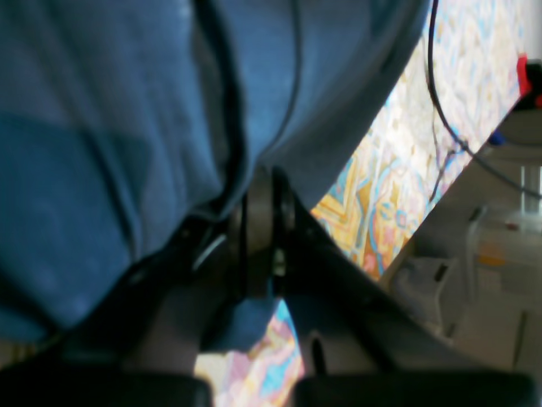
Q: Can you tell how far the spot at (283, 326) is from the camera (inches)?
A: 5.6in.
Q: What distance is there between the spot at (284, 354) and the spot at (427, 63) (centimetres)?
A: 21.8cm.
